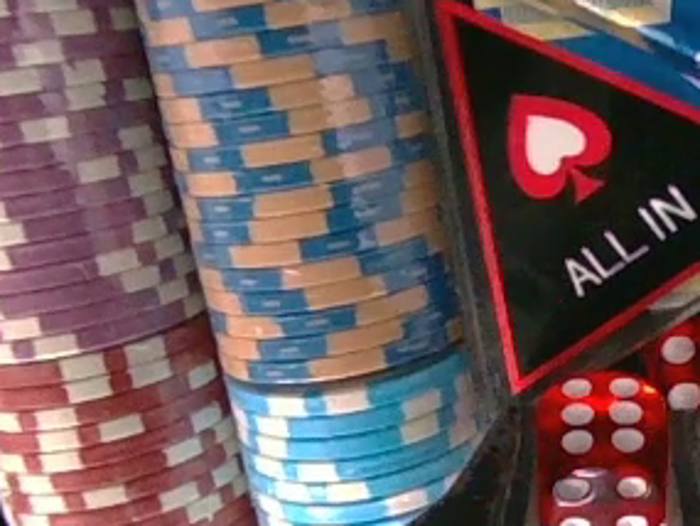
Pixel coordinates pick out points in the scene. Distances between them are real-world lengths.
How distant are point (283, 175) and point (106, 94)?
0.033 m

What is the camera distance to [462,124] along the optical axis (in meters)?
0.142

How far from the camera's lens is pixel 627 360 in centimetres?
15.1

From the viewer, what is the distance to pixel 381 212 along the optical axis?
14.5 centimetres

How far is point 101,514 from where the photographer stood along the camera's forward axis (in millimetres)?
169

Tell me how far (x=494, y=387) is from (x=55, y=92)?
72mm

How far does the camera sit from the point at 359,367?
148 millimetres

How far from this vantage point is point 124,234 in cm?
16.4

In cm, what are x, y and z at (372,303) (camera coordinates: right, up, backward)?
(0.4, -0.6, -14.6)

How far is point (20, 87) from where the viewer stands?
156mm

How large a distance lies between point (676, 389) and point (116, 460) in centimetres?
8.3

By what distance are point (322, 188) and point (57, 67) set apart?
0.042m

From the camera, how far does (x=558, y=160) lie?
5.48 inches

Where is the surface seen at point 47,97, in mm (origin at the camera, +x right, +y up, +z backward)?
(-39, 22, -158)

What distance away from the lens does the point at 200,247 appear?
15.5 centimetres

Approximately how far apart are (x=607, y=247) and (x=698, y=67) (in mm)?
27

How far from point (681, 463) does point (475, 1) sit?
0.066 m

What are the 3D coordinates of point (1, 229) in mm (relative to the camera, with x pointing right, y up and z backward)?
(-46, 4, -160)
